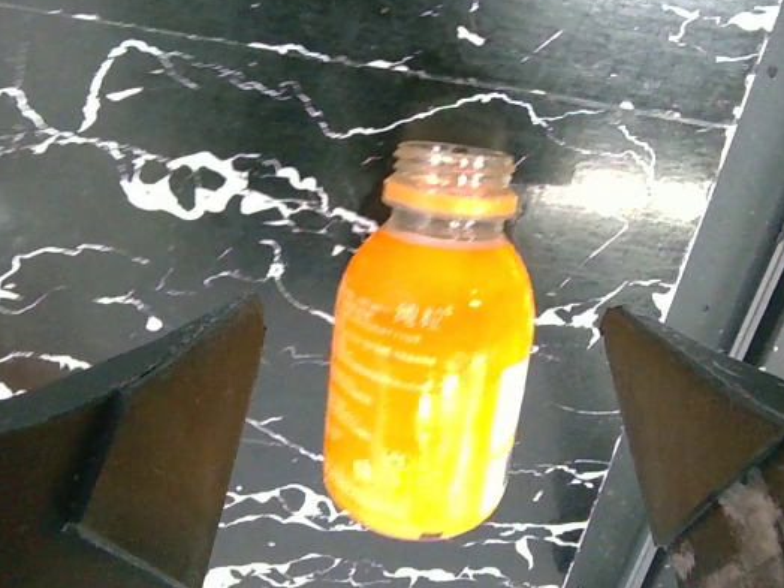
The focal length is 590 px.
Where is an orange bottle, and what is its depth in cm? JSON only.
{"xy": [434, 299], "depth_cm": 15.8}
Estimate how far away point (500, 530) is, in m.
0.28
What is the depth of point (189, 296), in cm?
22.4
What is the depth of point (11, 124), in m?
0.20
